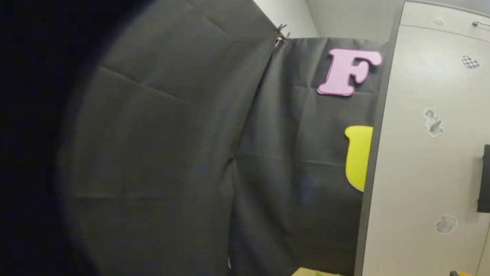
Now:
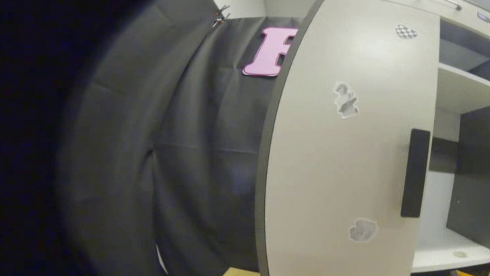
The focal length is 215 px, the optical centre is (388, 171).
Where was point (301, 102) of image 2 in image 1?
[399, 124]
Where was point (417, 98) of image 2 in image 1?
[486, 119]
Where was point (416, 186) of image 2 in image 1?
[489, 191]
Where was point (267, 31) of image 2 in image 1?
[333, 52]
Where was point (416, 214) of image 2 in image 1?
[489, 215]
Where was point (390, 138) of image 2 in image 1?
[468, 152]
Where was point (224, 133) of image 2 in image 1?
[304, 147]
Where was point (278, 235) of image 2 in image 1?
[377, 229]
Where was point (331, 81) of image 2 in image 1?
[420, 107]
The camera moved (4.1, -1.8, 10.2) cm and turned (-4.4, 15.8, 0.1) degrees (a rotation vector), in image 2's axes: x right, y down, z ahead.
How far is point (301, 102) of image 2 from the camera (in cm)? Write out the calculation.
Same point in image 1: (399, 124)
Lens distortion: too large to triangulate
Depth by eye ~ 29.7 cm
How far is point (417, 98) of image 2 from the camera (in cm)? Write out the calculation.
Same point in image 1: (486, 119)
Lens distortion: too large to triangulate
Depth by eye ~ 34.9 cm
